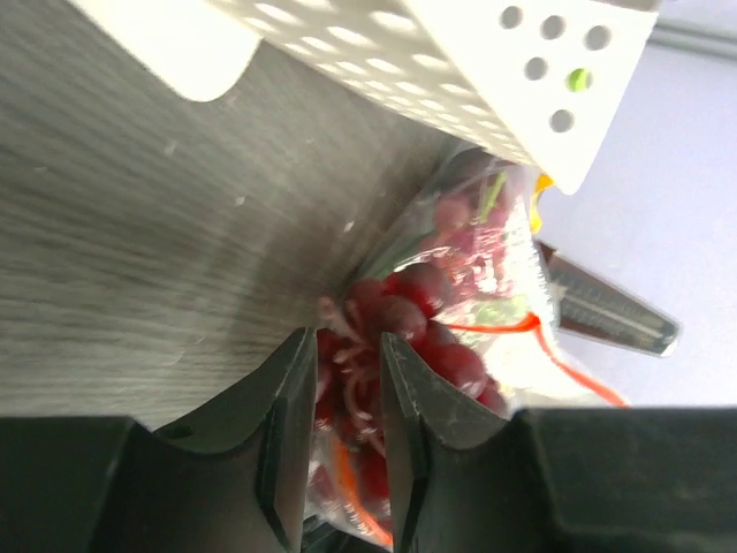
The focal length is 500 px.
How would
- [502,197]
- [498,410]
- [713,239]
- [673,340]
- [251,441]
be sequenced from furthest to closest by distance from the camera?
1. [713,239]
2. [673,340]
3. [502,197]
4. [498,410]
5. [251,441]

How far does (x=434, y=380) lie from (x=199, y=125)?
0.089 m

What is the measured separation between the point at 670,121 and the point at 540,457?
82.4 centimetres

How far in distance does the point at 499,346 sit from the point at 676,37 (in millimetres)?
713

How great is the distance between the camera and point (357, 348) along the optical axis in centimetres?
16.8

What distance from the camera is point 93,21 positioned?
0.315 ft

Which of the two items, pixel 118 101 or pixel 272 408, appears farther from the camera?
pixel 118 101

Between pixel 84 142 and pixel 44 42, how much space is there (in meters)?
0.021

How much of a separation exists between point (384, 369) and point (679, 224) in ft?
2.291

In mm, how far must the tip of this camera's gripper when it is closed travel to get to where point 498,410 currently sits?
61

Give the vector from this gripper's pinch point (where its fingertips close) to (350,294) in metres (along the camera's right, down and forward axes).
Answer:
(0.001, -0.012, 0.028)

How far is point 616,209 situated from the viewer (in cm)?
70.6

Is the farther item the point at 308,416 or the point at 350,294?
the point at 350,294

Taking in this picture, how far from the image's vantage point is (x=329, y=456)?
0.182 meters

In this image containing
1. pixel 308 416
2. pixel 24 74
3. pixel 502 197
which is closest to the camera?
pixel 24 74

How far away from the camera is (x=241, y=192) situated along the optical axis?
6.13 inches

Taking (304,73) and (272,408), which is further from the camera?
(304,73)

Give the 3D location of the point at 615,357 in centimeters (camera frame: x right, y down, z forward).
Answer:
(32.9, 10.8, 67.0)

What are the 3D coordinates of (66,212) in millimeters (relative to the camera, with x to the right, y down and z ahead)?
(-67, -14, 108)

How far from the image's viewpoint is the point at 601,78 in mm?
175

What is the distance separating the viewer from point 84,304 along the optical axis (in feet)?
0.398

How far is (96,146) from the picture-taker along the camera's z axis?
0.107 m

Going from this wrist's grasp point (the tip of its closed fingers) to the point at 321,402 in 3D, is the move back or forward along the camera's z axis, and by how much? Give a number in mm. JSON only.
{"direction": "forward", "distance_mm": 24}

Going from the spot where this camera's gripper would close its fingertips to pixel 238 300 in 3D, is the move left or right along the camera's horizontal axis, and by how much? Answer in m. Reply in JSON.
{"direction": "left", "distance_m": 0.040}

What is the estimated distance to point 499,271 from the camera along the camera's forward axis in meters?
0.238

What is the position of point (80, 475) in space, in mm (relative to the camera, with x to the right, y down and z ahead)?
(-18, 13, 31)
